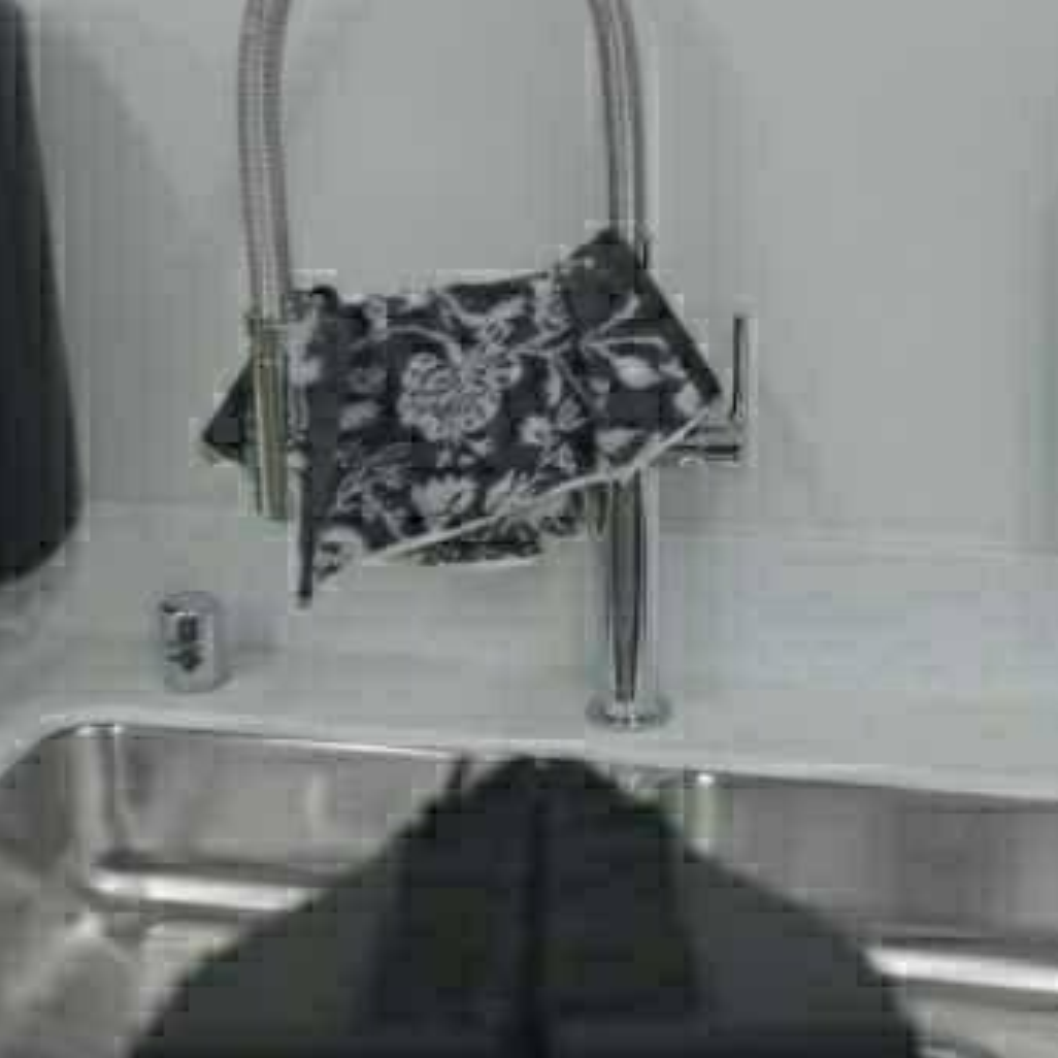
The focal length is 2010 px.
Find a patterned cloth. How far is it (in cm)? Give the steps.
Location: (462, 406)
Opposite edges: (291, 451), (706, 367)
Size in the image = √((706 - 291)² + (451 - 367)²) = 423 px
True size ≈ 22.6 cm
Depth = focal length · true size / size in the image = 2010 · 22.6 / 423 = 107.4 cm
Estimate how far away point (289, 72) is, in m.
1.121
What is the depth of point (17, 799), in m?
1.145
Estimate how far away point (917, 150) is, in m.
1.067
